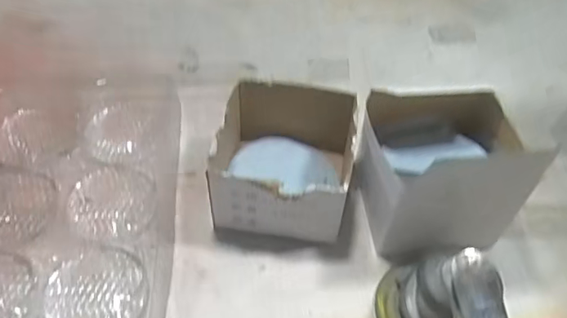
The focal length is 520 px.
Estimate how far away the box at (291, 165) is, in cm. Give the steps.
Edge pixels: (280, 83), (280, 236)
Physical size ≈ 16.4 cm
Size in the image = 236 - 83 = 153 px
Distance from the camera = focal length · physical size / size in the image = 520 · 16.4 / 153 = 55.7 cm
